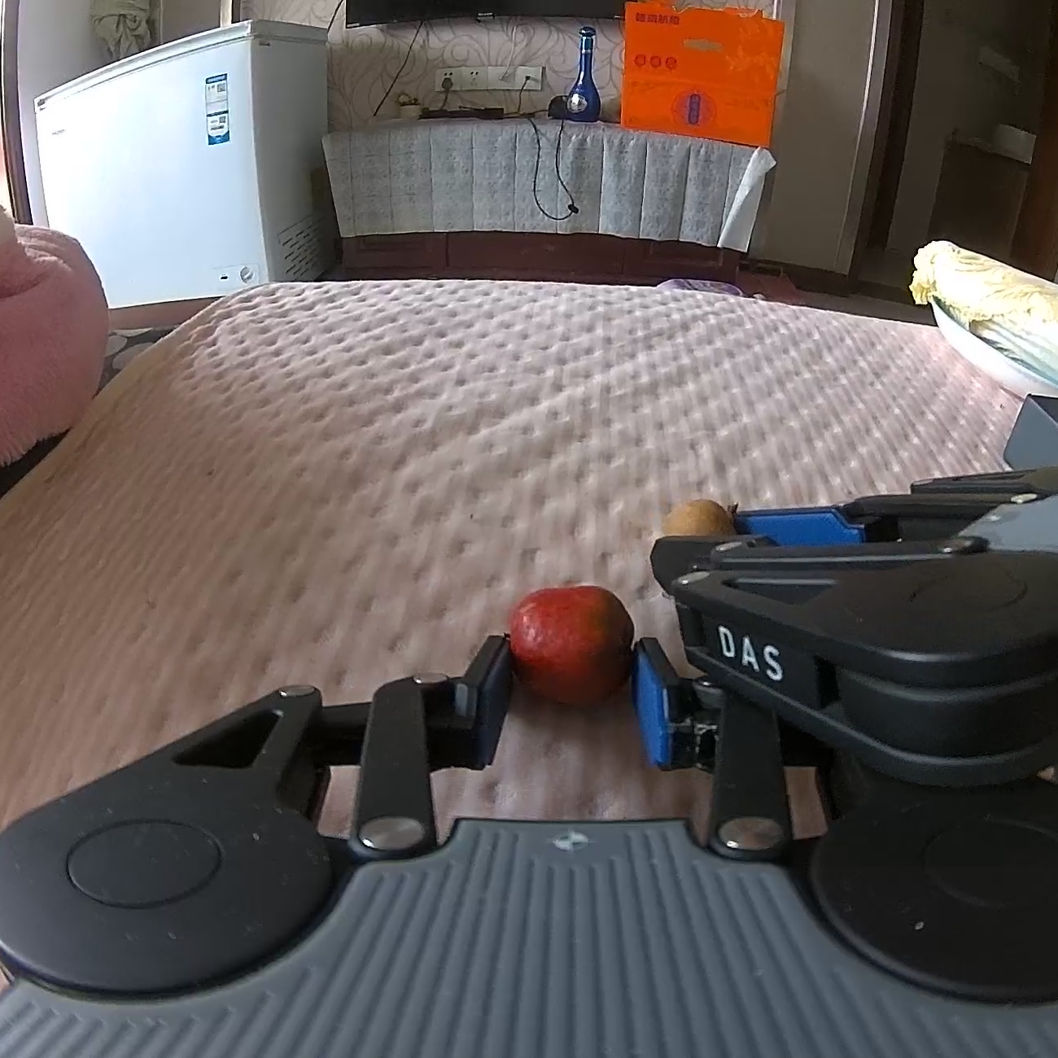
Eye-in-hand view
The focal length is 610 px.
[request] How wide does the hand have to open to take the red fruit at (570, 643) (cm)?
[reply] 3.0 centimeters
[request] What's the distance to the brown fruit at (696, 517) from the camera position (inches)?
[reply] 7.7 inches
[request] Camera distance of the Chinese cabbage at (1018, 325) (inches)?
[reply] 14.1 inches
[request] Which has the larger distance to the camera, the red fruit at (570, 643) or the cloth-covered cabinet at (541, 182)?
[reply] The cloth-covered cabinet
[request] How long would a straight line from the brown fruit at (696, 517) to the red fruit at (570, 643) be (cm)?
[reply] 7.3 centimeters
